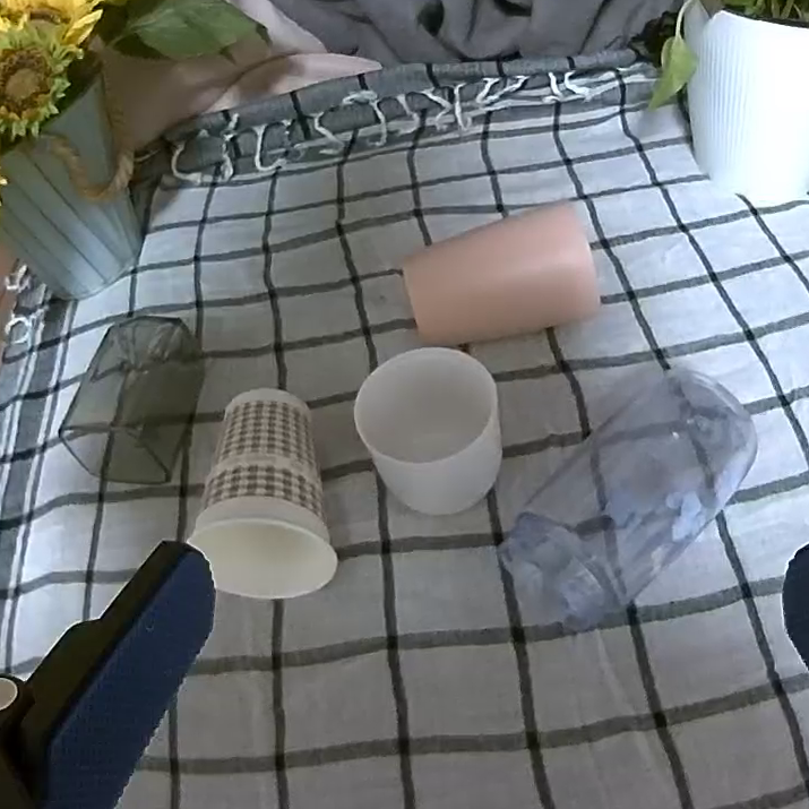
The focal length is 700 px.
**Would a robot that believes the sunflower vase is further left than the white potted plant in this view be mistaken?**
no

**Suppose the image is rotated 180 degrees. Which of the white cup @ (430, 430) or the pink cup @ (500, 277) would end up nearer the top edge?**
the white cup

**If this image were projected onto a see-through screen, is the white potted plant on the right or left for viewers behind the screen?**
left

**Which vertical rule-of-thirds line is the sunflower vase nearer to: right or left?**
left

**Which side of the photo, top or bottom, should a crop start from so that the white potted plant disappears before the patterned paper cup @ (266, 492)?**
top

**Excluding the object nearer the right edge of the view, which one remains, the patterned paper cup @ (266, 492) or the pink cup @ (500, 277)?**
the patterned paper cup

